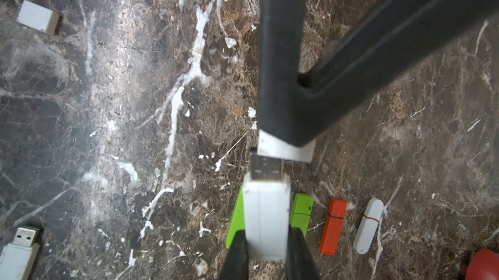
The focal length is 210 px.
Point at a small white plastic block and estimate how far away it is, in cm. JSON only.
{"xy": [39, 17], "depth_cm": 15.0}
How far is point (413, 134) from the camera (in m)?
0.247
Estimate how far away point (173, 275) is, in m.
0.191
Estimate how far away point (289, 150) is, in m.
0.062
